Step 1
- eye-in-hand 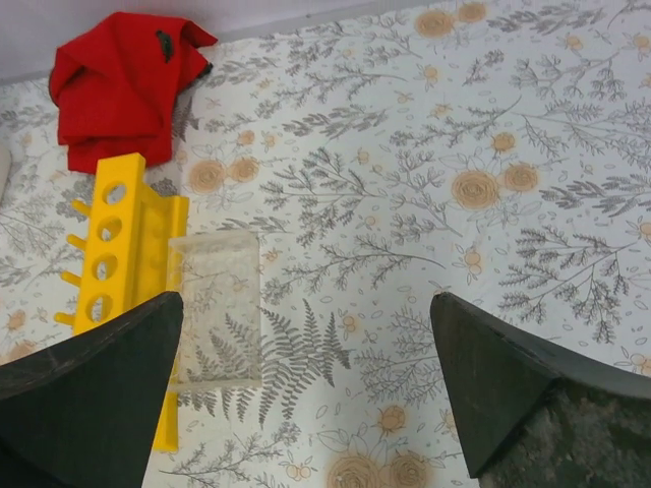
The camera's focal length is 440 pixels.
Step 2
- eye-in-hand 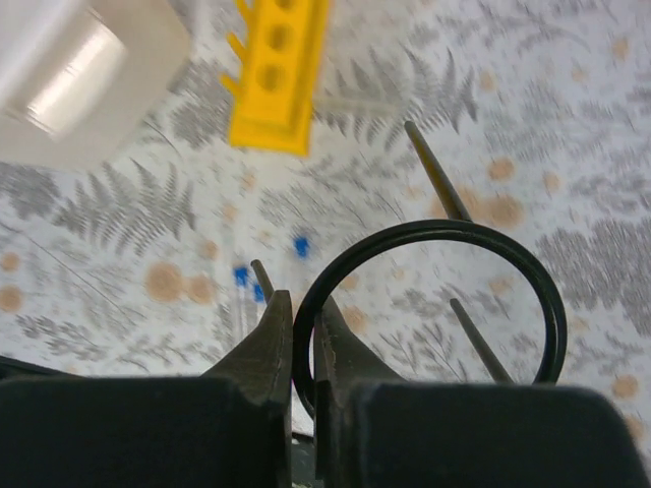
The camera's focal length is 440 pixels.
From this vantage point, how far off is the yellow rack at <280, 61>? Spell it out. Thirty-three centimetres.
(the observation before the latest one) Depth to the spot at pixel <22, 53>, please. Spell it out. Fifty-four centimetres.
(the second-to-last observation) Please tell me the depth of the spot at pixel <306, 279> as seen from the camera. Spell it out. Thirty-nine centimetres.
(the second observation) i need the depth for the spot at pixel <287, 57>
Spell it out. Thirty-three centimetres.
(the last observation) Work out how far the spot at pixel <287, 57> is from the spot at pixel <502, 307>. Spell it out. Twenty-eight centimetres.
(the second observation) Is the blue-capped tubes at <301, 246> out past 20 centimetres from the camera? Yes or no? Yes.
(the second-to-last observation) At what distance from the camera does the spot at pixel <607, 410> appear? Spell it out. Six centimetres.
